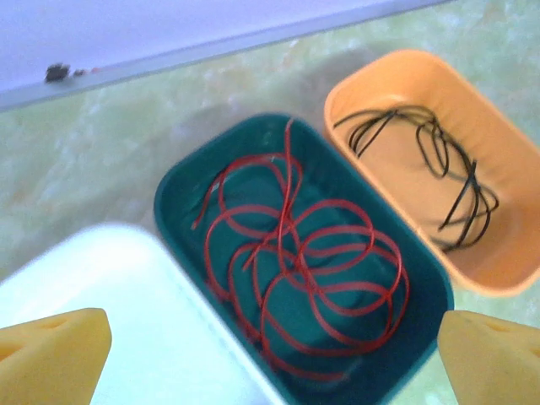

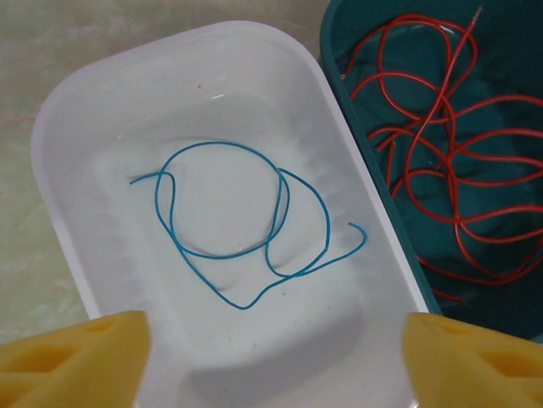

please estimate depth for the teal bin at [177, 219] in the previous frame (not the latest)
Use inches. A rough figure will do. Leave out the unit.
12
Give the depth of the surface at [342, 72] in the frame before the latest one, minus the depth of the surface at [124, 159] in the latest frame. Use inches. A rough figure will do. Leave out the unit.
7
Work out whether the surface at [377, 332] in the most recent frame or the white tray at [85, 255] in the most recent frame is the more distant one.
surface at [377, 332] in the most recent frame
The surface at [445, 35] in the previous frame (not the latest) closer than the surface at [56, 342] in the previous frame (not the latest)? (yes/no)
no
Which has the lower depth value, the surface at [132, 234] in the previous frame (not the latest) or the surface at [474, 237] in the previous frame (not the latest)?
surface at [132, 234] in the previous frame (not the latest)
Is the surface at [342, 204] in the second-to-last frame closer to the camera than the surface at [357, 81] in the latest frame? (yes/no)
no
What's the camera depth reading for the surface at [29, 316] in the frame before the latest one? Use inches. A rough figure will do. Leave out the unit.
11
